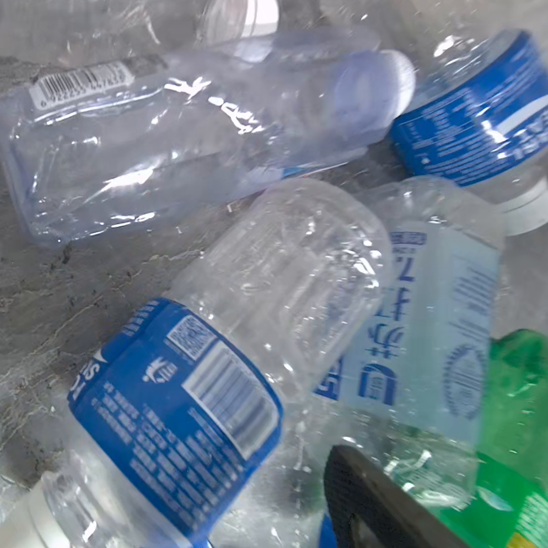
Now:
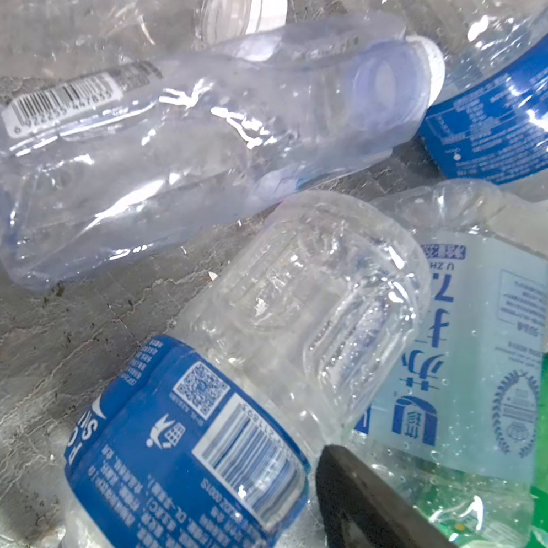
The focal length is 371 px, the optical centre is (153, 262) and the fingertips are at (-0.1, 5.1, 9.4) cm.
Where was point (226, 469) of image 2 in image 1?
[210, 401]
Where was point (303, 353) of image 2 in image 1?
[280, 313]
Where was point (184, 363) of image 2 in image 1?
[177, 316]
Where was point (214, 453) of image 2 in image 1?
[200, 387]
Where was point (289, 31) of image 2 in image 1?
[279, 37]
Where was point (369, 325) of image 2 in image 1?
[338, 292]
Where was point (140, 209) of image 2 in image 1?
[145, 179]
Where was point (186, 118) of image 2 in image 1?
[187, 105]
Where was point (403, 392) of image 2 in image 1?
[369, 360]
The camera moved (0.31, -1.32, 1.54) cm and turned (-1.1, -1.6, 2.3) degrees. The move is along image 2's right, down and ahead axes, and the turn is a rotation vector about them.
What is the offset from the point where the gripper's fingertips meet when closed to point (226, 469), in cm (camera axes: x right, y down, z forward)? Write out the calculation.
In image 1: (210, 401)
Lens distortion: small
With the camera's turn undone = (210, 401) rotated by (1.1, 1.6, -2.3) degrees = (226, 391)
Shift in y = 391 − 469 = -78 px
Pixels from centre = 391 − 262 = 129 px
Depth = (focal length × move down − pixels from centre × move ahead) ÷ shift = (371 × (-1.32) − 129 × 1.54) ÷ (-78) = (-489.72 − 198.66) ÷ (-78) = -688.38 ÷ (-78) = 8.8 cm
Right of the camera ≈ 1.7 cm
Down from the camera ≈ 4.6 cm
From the fingertips = (right, down, depth) − fingertips = (1.7, 4.6, 8.8) − (-0.1, 5.1, 9.4) = (1.8, -0.5, -0.6) cm
Between the fingers? yes
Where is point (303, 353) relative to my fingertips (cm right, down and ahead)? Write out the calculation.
In image 1: (280, 313)
Lens distortion: small
With the camera's turn undone = (280, 313) rotated by (1.1, 1.6, -2.3) degrees = (293, 301)
Shift in y = 301 − 353 = -52 px
Pixels from centre = 301 − 262 = 39 px
Depth = (focal length × move down − pixels from centre × move ahead) ÷ shift = (371 × (-1.32) − 39 × 1.54) ÷ (-52) = (-489.72 − 60.06) ÷ (-52) = -549.78 ÷ (-52) = 10.6 cm
Right of the camera ≈ 4.3 cm
Down from the camera ≈ 2.4 cm
From the fingertips = (right, down, depth) − fingertips = (4.3, 2.4, 10.6) − (-0.1, 5.1, 9.4) = (4.4, -2.7, 1.2) cm
Between the fingers? no
